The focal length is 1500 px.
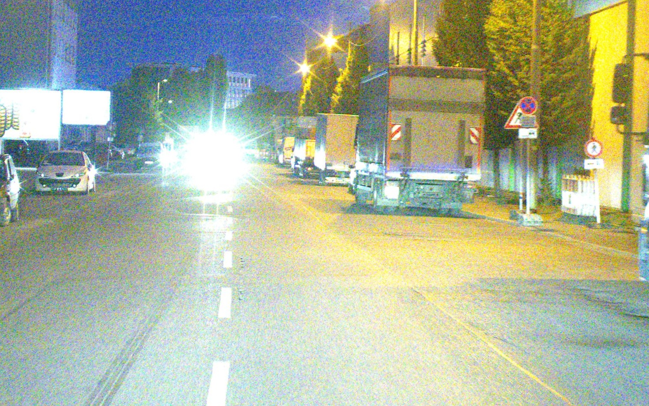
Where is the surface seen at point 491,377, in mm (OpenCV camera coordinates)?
(1163, 1205, 10455)

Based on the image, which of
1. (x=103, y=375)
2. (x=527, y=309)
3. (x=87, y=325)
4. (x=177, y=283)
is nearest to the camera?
(x=103, y=375)

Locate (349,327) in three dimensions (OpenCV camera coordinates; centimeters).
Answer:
(22, 109, 1330)

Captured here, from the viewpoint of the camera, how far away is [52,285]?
55.5 ft

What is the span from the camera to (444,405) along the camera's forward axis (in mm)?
9280

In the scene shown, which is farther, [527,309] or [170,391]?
[527,309]

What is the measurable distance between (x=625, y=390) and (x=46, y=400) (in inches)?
147

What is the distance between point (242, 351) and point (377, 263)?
29.1ft

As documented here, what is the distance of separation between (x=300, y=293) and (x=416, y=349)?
4584 mm

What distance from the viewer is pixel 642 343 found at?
40.5ft

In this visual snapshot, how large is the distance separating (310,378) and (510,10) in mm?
35084

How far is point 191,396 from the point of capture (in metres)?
9.48

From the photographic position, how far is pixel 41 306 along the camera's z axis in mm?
14717

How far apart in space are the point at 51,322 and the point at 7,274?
202 inches

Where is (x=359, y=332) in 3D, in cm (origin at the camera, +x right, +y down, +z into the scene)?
(30, 110, 1295)

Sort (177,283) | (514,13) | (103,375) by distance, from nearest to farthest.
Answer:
(103,375) < (177,283) < (514,13)

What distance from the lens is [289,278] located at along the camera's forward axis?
1798 centimetres

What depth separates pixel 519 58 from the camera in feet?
146

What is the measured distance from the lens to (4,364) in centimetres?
1097

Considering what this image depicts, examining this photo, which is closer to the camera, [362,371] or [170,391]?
[170,391]

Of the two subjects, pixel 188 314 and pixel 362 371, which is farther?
pixel 188 314

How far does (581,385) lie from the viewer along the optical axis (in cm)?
1027

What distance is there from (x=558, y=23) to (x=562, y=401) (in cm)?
3520
